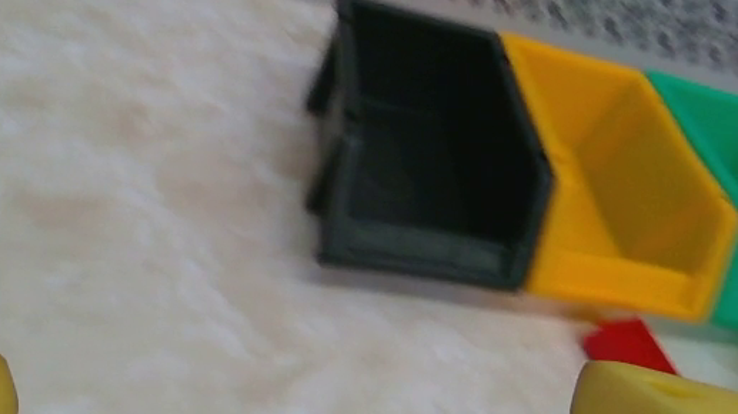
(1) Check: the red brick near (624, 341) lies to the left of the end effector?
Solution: no
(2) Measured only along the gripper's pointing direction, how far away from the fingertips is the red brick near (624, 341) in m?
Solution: 0.174 m
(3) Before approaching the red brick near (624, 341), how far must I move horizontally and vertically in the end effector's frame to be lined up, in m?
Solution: right: 0.187 m; down: 0.146 m
